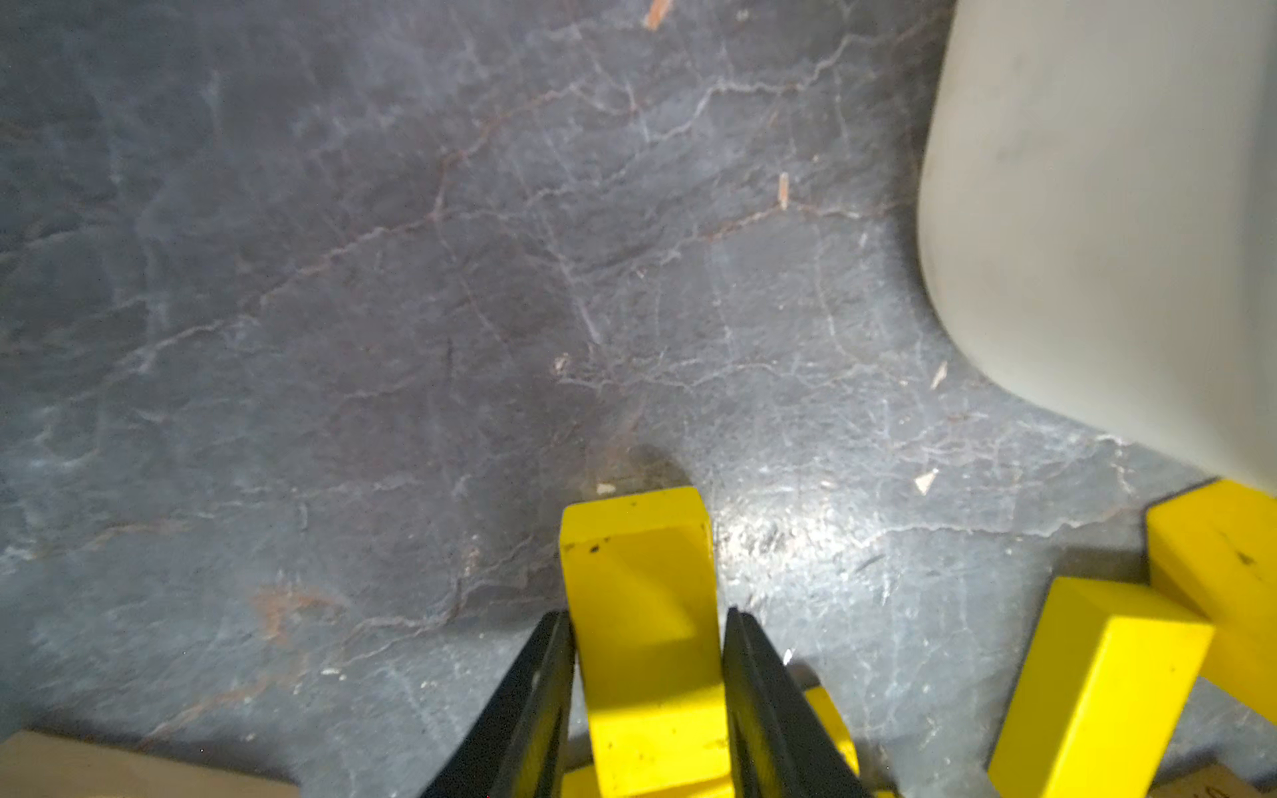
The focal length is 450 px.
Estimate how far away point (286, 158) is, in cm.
8.1
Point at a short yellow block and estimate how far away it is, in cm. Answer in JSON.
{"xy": [636, 544], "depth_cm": 8.6}
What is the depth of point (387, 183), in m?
0.083
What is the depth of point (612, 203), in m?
0.088
